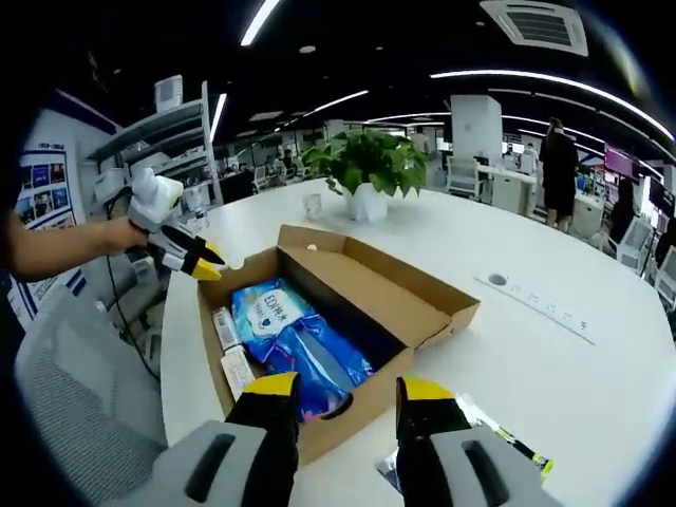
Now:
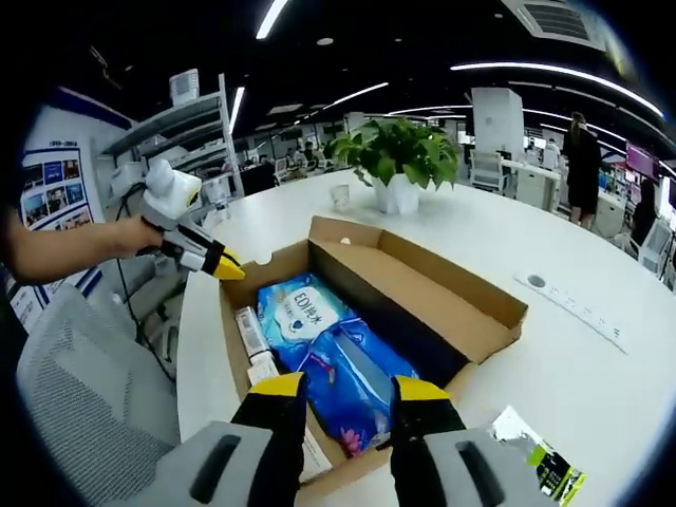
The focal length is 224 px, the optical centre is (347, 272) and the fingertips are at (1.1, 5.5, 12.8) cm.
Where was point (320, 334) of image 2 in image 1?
[284, 329]
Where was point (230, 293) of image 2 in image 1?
[208, 295]
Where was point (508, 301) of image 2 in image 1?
[460, 297]
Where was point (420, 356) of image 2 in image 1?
[370, 346]
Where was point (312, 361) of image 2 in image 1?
[276, 352]
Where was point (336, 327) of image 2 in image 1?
[298, 323]
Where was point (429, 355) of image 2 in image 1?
[377, 345]
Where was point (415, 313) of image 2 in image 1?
[362, 307]
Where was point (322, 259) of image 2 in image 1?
[289, 264]
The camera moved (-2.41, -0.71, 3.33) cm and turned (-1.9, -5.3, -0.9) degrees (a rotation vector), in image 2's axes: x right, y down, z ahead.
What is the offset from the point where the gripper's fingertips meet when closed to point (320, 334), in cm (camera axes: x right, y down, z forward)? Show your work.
Match in image 1: (284, 329)
Lens distortion: too large to triangulate
Depth ≈ 22.7 cm
Right of the camera ≈ -2.8 cm
Down from the camera ≈ 6.5 cm
From the fingertips = (right, down, depth) - fingertips = (-2.8, 6.5, 22.7) - (1.1, 5.5, 12.8) = (-3.9, 1.0, 9.9) cm
If I closed now, would that point be between the fingertips? no
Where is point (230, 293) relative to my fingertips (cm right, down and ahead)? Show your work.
Match in image 1: (208, 295)
Lens distortion: too large to triangulate
Depth ≈ 29.8 cm
Right of the camera ≈ -17.3 cm
Down from the camera ≈ 3.1 cm
From the fingertips = (right, down, depth) - fingertips = (-17.3, 3.1, 29.8) - (1.1, 5.5, 12.8) = (-18.4, -2.4, 17.0) cm
If I closed now, would that point be between the fingertips? no
